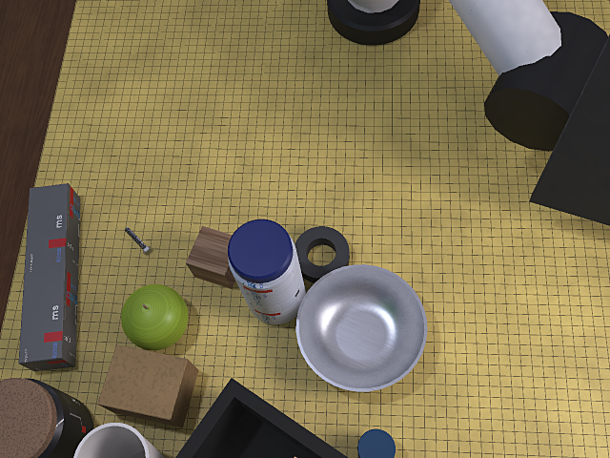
What distance is the bowl seen at <361, 327> from the camera at?
Options: 121.6 inches | 29.1 inches | 14.2 inches | 59.4 inches
-> 29.1 inches
Which is nearer in depth, the point at <283, 374> or the jar seen at <267, 270>?
Options: the point at <283, 374> | the jar seen at <267, 270>
-> the jar seen at <267, 270>
Give the depth of the cube seen at <211, 258> relative to the camera.
Options: 17.4 inches | 29.1 inches | 6.2 inches | 10.4 inches
-> 29.1 inches
Give me the range from the camera to the box seen at <50, 280>.
Options: 44.1 inches | 29.4 inches
-> 29.4 inches
Am I right that the point at <475, 58> is closer to the camera than the point at <275, 452>, or not?
Options: No | Yes
-> No
Checking: how far is the box seen at <50, 280> from the bowl seen at <361, 327>?
Options: 3.6 inches | 6.9 inches | 24.9 inches | 13.1 inches
-> 13.1 inches
Checking: how far is the point at <139, 423> from my camera right now?
Options: 28.3 inches | 103.9 inches | 54.3 inches | 14.8 inches
-> 28.3 inches
How far away from the viewer does the point at <279, 397> sit?
Options: 13.1 inches | 28.3 inches | 131.9 inches | 61.1 inches
-> 28.3 inches
